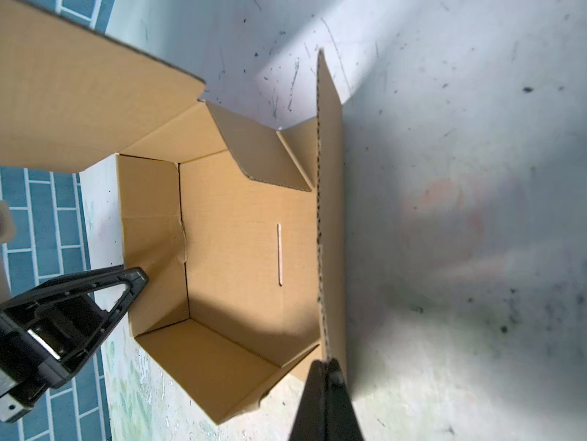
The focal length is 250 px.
The Euclidean distance from the spot at (309, 349) to the box at (238, 248) measures 88 mm.
The distance from the spot at (558, 336) to the spot at (448, 53) is 103 mm.
Along the camera's viewing axis, the spot at (309, 349) is 147 mm out.
From the spot at (465, 388) to the spot at (80, 58) it is 180 mm.
